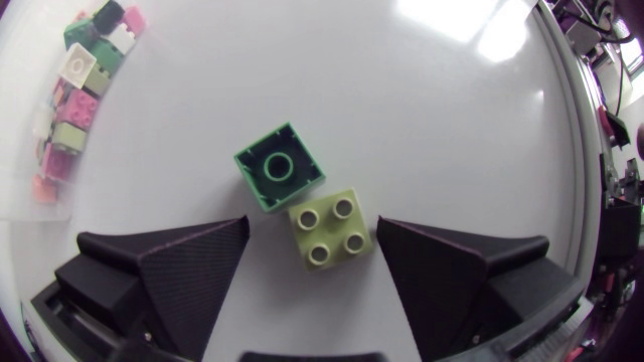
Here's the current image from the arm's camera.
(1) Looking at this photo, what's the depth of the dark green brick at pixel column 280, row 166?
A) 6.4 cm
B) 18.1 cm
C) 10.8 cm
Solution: C
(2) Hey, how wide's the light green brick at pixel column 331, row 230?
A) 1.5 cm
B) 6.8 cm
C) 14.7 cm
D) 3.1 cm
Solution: D
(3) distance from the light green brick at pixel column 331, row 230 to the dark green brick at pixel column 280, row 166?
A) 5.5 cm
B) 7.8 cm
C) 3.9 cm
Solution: C
